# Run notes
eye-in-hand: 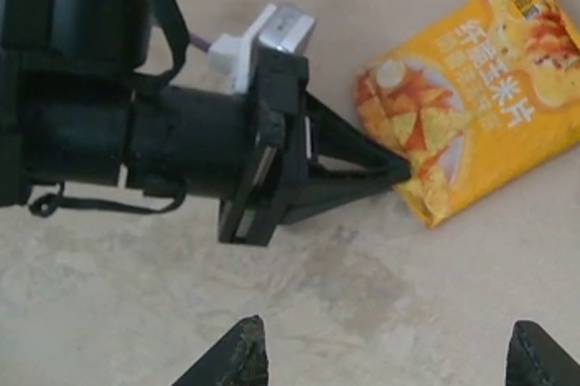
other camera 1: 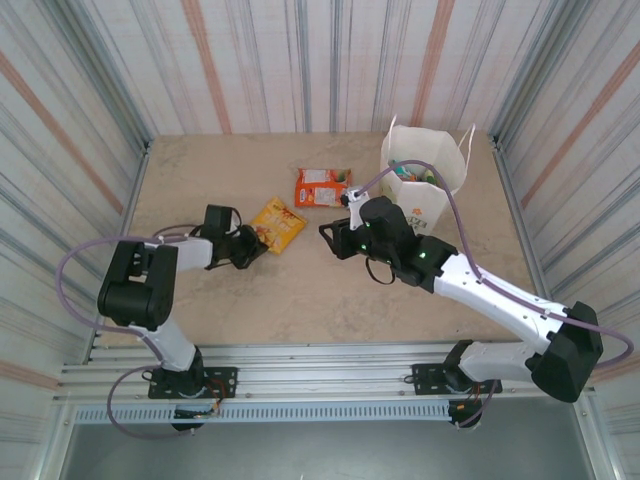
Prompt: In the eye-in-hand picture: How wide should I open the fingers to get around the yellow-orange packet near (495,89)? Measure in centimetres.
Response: 12.3

